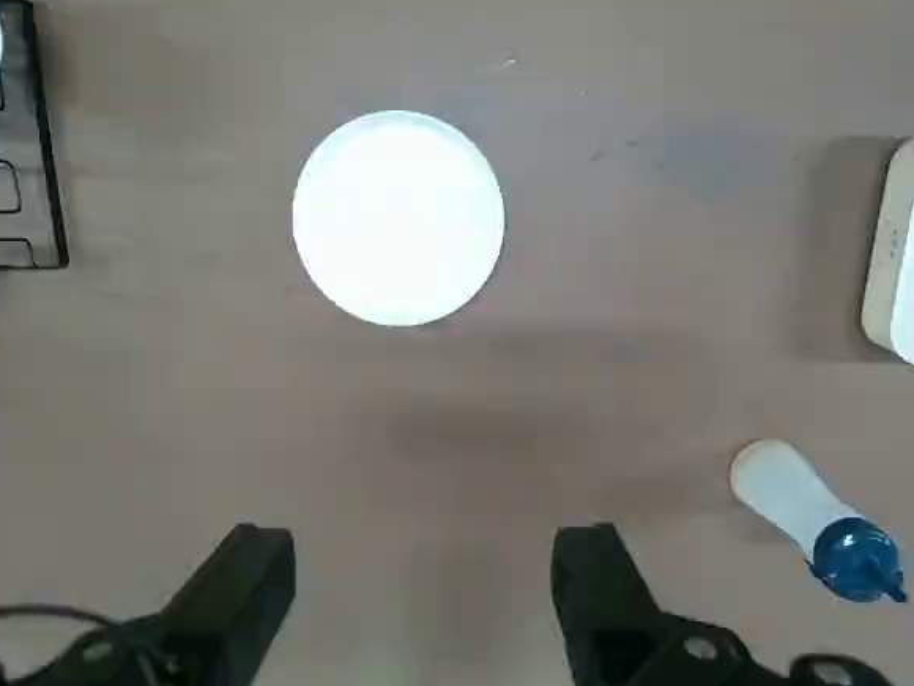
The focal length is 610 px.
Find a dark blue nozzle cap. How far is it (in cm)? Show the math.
Pixel: (856, 559)
Endpoints: (858, 518), (858, 601)
Apparent size = 601 − 518 = 83 px
Physical size ≈ 6.0 cm
Distance from the camera = focal length × physical size / apparent size = 610 × 6.0 / 83 = 44.1 cm
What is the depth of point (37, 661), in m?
0.651
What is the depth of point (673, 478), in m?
0.599
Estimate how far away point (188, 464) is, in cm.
60.1
